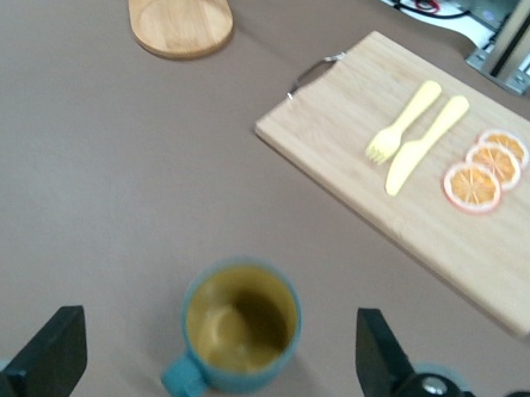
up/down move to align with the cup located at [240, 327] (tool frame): 0.10 meters down
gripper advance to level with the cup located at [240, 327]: 0.23 meters
